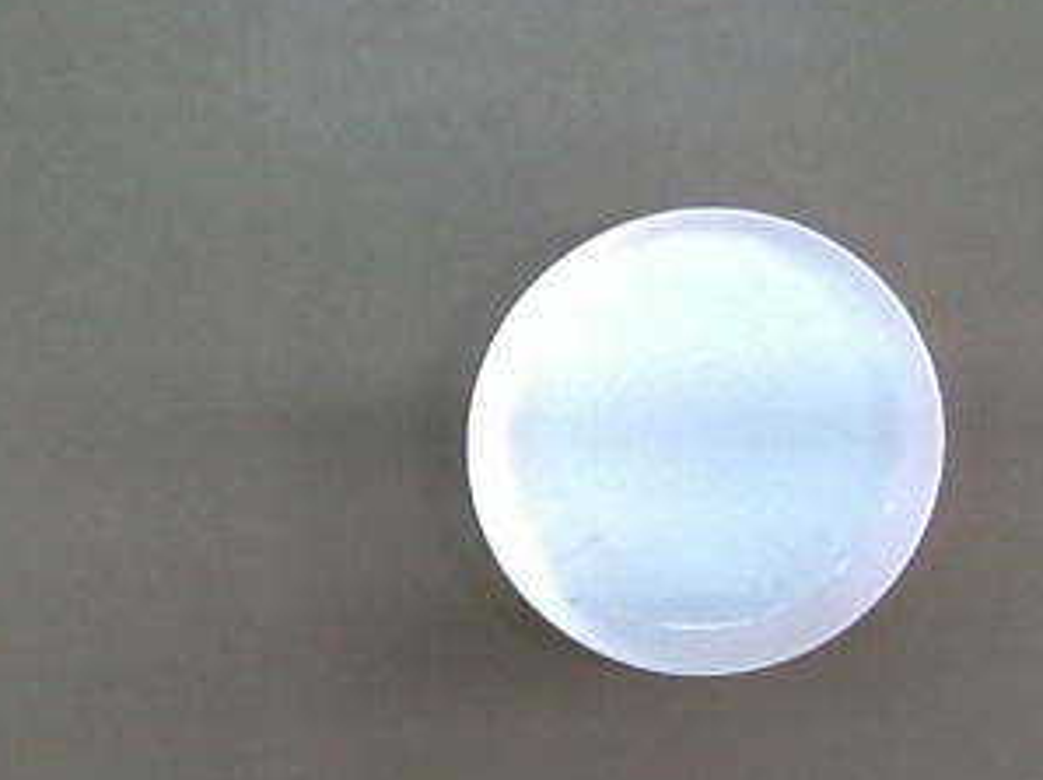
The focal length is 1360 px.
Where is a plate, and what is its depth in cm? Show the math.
Pixel: (705, 403)
Edges: (537, 610), (873, 273)
Span in the image = sqrt((873 - 537)^2 + (610 - 273)^2) = 476 px
True span ≈ 18.6 cm
Distance from the camera = focal length * true span / span in the image = 1360 * 18.6 / 476 = 53.1 cm
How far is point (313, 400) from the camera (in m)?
0.540
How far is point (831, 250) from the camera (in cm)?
51.5
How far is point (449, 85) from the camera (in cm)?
51.6
